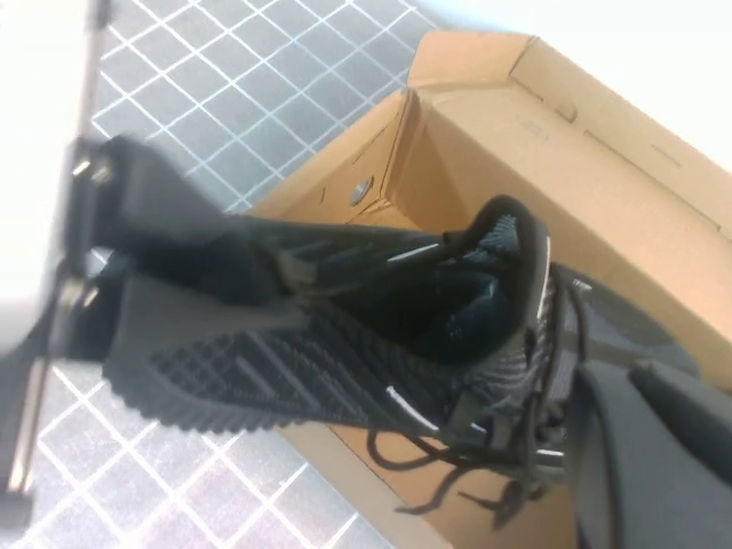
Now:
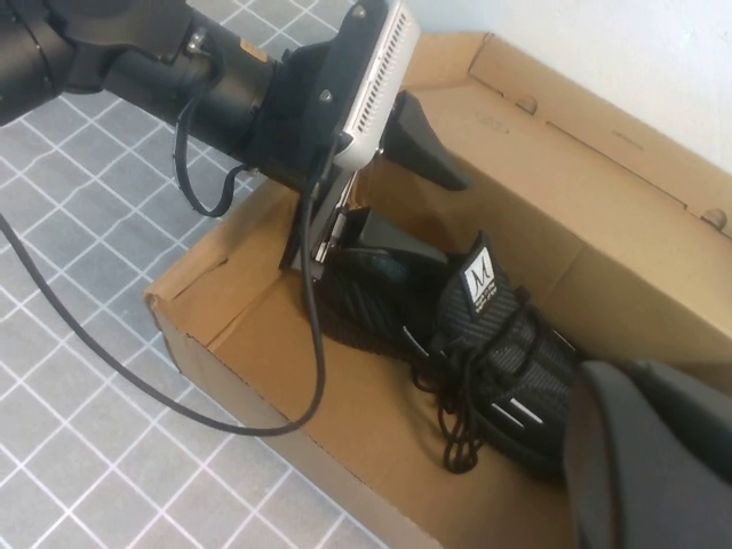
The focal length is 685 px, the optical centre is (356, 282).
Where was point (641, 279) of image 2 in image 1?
[678, 299]
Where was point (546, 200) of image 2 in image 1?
[586, 212]
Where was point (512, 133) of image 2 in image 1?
[552, 140]
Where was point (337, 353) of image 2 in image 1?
hidden
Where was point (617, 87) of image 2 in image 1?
[659, 101]
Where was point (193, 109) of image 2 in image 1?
moved
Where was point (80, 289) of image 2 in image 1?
hidden
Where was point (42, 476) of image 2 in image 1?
[57, 452]
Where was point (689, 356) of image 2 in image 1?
[719, 380]
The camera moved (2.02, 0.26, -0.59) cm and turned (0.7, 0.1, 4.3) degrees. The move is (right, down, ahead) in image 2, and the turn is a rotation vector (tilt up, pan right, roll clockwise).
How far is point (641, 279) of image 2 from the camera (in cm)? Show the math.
Same point in image 1: (678, 299)
Lens distortion: small
Corrected for the turn = (678, 299) rotated by (-0.7, -0.1, -4.3) degrees = (677, 283)
Parallax in x = 677 - 641 = 36 px
Pixels from centre = 677 - 356 = 321 px
Depth = (focal length × move right - pixels from centre × move ahead) / parallax = (685 × 2.02 - 321 × (-0.59)) / 36 = (1383.7 - (-189.39)) / 36 = 1573.09 / 36 = 43.7 cm
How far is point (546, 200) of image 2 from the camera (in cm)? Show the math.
Same point in image 1: (586, 212)
Lens distortion: small
Corrected for the turn = (586, 212) rotated by (-0.7, -0.1, -4.3) degrees = (579, 204)
Parallax in x = 579 - 546 = 33 px
Pixels from centre = 579 - 356 = 223 px
Depth = (focal length × move right - pixels from centre × move ahead) / parallax = (685 × 2.02 - 223 × (-0.59)) / 33 = (1383.7 - (-131.57)) / 33 = 1515.27 / 33 = 45.9 cm
